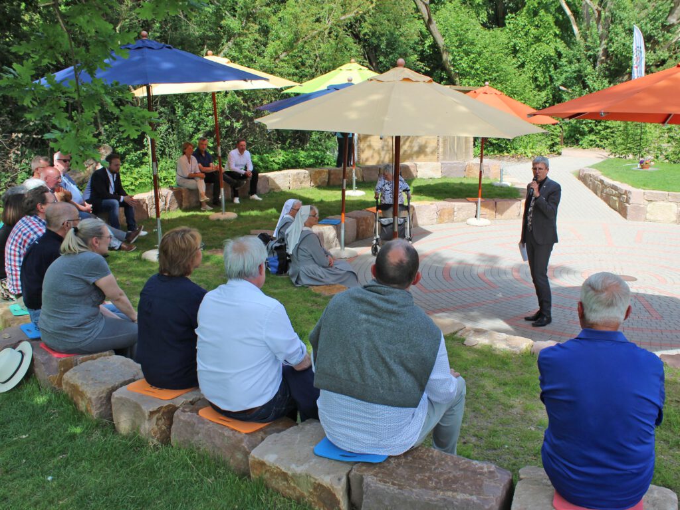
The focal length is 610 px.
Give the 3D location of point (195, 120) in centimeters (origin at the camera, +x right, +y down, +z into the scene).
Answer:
(-377, -353, 1585)

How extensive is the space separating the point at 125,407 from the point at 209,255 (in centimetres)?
477

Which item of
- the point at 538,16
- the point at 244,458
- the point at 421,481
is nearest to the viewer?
the point at 421,481

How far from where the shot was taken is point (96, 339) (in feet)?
14.2

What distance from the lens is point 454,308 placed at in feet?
23.2

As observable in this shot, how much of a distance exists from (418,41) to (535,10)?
623cm

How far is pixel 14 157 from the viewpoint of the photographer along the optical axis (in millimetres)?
11895

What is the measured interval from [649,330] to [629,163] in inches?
529

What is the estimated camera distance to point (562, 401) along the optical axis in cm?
245

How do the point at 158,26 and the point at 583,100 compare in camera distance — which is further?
the point at 158,26

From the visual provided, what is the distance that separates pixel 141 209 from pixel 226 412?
304 inches

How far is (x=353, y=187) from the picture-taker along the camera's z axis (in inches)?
535

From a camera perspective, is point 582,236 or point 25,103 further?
point 582,236

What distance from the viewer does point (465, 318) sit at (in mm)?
6747

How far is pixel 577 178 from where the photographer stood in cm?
1711

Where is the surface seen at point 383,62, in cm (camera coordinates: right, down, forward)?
(173, -774, 2433)

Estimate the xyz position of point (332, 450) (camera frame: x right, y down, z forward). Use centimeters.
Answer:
(-4, 92, 286)

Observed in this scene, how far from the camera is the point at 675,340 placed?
6.01 metres

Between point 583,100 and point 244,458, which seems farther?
point 583,100

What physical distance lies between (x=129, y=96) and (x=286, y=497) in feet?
9.71

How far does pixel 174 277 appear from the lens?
357 cm

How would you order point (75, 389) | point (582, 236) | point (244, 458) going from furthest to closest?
point (582, 236) → point (75, 389) → point (244, 458)

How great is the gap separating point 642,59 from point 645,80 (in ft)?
57.0
